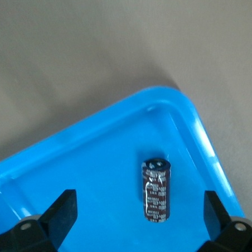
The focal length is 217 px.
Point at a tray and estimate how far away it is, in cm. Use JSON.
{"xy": [85, 168], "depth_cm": 23.8}
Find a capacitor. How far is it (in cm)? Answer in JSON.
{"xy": [156, 190], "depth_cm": 21.4}
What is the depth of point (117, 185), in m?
0.244
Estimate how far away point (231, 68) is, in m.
0.212
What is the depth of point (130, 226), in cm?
25.9
